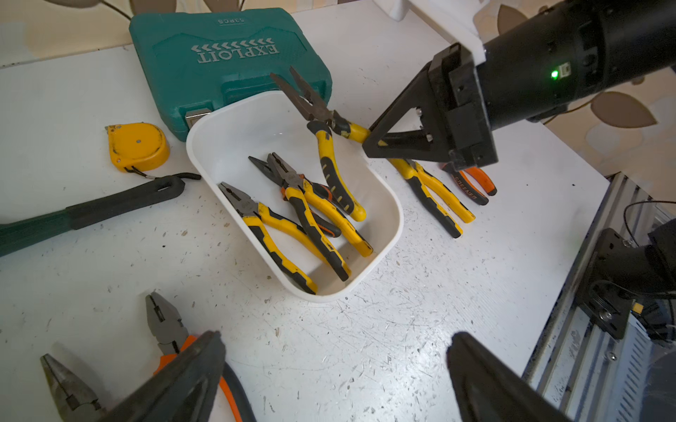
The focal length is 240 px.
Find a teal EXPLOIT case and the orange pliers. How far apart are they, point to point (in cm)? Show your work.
Teal EXPLOIT case: pixel (210, 57), depth ≈ 32.7 cm
Orange pliers: pixel (165, 324), depth ≈ 22.0 cm
Difference in the image plane ≈ 29.8 cm
Depth difference = 32.7 − 22.0 = 10.7 cm
Distance = √(difference in the image plane² + depth difference²) = √(29.8² + 10.7²) = 31.7 cm
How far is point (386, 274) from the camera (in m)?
0.31
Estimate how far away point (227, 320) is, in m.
0.25
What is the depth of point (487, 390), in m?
0.07
